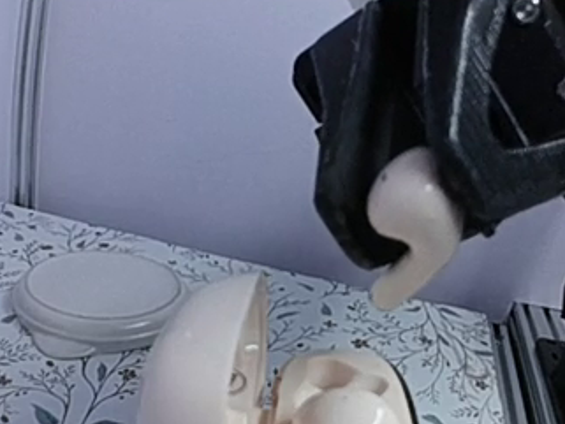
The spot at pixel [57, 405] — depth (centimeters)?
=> 42.6
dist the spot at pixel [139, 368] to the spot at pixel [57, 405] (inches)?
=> 3.4
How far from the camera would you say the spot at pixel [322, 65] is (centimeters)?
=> 14.2
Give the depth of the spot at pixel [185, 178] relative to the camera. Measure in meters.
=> 0.815
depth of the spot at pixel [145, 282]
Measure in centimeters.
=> 60.1
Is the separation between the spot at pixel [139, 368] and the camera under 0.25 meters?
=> no
